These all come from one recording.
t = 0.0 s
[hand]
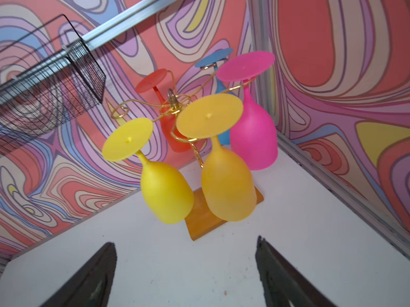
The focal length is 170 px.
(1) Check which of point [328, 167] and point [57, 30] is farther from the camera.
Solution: point [328, 167]
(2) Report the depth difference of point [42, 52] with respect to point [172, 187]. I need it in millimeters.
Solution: 97 mm
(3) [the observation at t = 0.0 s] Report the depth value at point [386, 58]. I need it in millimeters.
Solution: 290 mm
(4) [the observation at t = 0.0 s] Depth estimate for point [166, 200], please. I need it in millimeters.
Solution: 267 mm
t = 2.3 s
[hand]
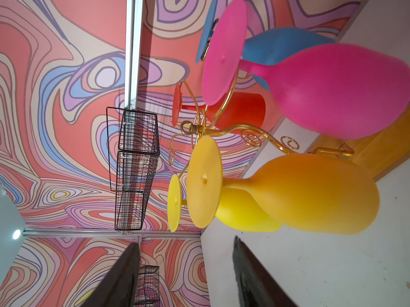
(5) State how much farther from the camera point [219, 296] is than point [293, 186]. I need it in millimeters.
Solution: 606 mm
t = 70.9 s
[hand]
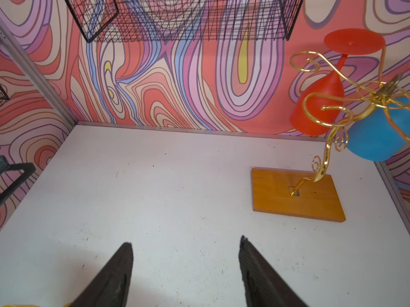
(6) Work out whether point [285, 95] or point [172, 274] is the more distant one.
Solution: point [285, 95]
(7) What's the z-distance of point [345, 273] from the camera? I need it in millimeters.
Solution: 425 mm
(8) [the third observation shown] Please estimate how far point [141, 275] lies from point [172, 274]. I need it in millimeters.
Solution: 76 mm
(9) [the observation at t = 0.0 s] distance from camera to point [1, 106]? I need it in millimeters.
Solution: 378 mm
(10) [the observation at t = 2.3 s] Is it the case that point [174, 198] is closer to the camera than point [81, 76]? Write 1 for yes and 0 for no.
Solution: 1
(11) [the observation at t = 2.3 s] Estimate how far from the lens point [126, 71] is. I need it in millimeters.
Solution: 373 mm
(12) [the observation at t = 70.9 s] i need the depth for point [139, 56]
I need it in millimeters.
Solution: 516 mm
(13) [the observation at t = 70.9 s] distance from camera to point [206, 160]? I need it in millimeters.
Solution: 600 mm
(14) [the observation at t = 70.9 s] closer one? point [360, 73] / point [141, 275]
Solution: point [141, 275]
